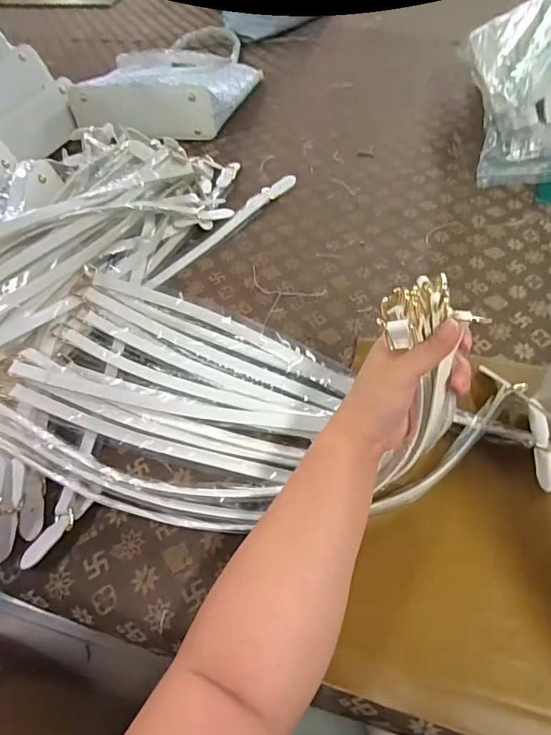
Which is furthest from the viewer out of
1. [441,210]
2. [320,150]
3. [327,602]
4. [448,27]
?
[448,27]

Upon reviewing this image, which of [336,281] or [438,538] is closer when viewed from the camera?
[438,538]

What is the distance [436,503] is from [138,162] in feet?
1.94

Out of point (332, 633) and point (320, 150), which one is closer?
point (332, 633)

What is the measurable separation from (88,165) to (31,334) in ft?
0.91

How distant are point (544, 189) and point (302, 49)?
2.413 feet

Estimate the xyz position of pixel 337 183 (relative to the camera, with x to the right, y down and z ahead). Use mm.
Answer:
(97, -287, 728)

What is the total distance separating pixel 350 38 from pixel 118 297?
95.9 cm

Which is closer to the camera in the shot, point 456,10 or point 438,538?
point 438,538

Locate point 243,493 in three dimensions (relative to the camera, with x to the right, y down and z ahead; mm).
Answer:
(-30, 116, 430)

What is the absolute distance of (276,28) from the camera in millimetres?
1153

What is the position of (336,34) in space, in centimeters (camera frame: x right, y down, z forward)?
(15.0, -82.0, 115.0)

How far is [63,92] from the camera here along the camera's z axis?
0.89m

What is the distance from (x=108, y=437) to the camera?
0.47 meters

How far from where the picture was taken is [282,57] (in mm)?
1086

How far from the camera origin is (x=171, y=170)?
2.123 ft

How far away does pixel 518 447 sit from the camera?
0.43 metres

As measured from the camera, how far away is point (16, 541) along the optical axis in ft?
1.35

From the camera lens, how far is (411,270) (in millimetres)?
591

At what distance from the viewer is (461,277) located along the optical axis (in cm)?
58.8

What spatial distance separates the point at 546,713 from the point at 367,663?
4.68 inches

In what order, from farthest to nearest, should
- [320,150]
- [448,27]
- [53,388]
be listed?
[448,27] > [320,150] > [53,388]

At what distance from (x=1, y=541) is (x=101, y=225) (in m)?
0.38
